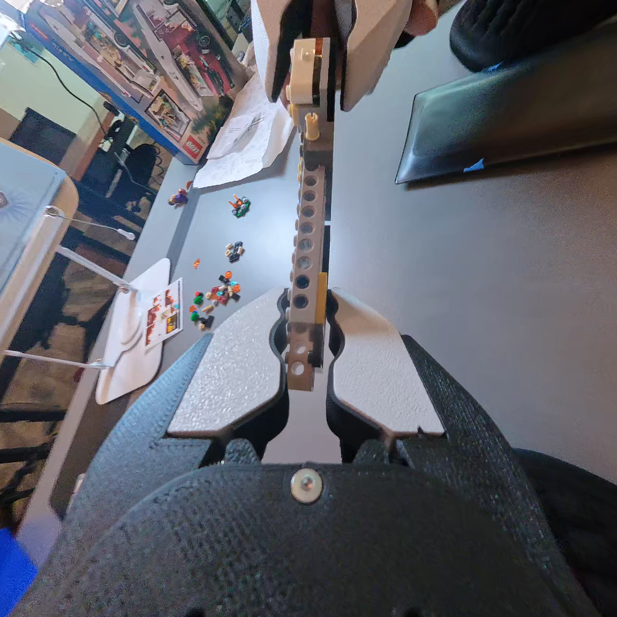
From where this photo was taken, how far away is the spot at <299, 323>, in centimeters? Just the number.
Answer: 9.5
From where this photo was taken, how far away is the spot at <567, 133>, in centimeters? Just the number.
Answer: 18.0
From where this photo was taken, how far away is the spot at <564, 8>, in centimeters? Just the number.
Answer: 20.7
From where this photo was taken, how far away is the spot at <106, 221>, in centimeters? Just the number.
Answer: 172.4
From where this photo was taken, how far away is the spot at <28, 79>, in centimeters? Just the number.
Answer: 314.5
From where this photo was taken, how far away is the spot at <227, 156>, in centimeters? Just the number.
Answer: 46.2
